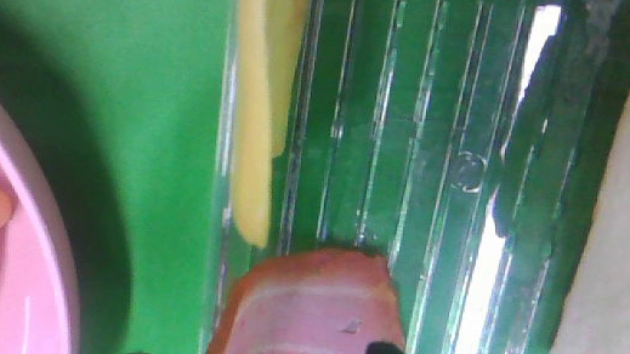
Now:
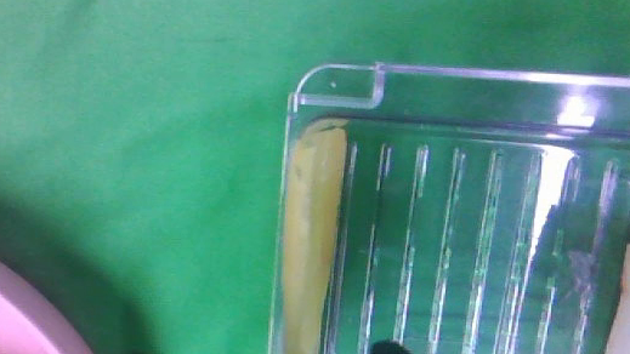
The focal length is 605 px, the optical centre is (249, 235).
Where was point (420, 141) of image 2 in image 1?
out of view
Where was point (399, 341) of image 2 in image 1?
[380, 121]
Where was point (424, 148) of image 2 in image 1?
out of view
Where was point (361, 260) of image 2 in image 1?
[339, 16]
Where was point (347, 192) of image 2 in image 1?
out of view
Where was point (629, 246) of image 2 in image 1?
out of view
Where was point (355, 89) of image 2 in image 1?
out of view
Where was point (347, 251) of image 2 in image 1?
[324, 5]
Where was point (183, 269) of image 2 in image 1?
[125, 30]
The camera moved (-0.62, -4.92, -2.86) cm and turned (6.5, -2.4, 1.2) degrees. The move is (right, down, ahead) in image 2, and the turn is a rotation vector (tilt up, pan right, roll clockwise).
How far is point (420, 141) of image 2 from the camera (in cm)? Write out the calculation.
Match in image 1: out of view, so can't triangulate
Depth ≈ 19.0 cm
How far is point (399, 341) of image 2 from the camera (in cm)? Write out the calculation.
Match in image 1: (380, 121)
Lens distortion: small
With the camera's turn undone = (380, 121) rotated by (-6.5, 2.4, -1.2) degrees = (403, 187)
Shift in y = 187 - 341 = -154 px
Pixels from centre = 187 - 235 = -48 px
Depth = (focal length * move down - pixels from centre * move ahead) / shift = (605 * (-4.92) - (-48) * (-2.86)) / (-154) = (-2976.6 - 137.28) / (-154) = -3113.88 / (-154) = 20.2 cm
